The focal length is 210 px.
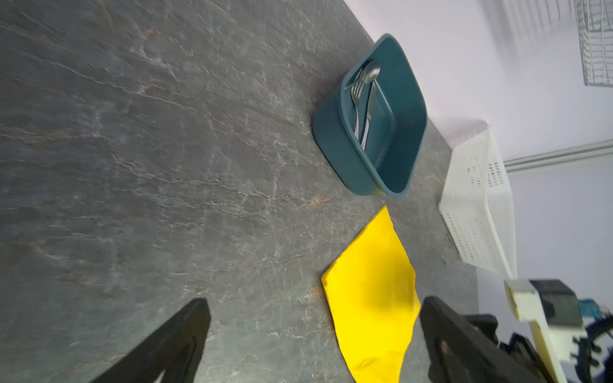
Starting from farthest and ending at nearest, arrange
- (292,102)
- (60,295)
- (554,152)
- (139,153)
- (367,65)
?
(554,152) → (367,65) → (292,102) → (139,153) → (60,295)

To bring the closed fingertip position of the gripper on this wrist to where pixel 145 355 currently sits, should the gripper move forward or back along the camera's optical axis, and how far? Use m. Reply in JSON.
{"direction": "back", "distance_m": 0.025}

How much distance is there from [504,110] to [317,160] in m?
0.61

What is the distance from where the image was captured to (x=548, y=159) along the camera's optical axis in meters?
0.67

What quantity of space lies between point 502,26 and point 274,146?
0.52 meters

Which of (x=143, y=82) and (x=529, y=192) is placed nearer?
(x=143, y=82)

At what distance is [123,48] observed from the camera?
0.554 feet

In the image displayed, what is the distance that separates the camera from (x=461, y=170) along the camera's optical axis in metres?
0.57

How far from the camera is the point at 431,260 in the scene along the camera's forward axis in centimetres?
46.9

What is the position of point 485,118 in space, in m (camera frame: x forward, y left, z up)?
(0.611, -0.497, 0.184)

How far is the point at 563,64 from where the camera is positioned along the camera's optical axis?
0.46 m

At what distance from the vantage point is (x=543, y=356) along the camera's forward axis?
209 mm

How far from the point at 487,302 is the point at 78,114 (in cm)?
91.9

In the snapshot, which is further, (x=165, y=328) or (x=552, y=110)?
(x=552, y=110)

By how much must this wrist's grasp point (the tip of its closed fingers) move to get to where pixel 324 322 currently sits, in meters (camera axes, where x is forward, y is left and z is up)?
(0.161, -0.019, -0.098)

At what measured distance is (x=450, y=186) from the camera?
55.7 centimetres

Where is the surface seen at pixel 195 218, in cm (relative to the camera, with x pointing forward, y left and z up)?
(18.3, 9.7, -2.4)

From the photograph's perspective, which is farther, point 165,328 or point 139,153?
point 139,153

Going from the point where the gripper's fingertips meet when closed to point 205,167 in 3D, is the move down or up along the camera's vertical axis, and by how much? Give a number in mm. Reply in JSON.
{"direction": "up", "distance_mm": 68}

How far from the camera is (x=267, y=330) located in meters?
0.21

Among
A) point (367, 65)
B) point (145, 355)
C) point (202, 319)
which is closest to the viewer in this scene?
point (145, 355)

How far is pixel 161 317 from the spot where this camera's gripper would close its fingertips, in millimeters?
131

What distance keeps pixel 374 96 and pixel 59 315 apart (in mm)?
463

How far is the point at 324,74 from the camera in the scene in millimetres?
329

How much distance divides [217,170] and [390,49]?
1.122 ft

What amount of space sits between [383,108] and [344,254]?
0.29 m

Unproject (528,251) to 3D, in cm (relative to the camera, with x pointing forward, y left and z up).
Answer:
(65.9, -67.0, -18.1)
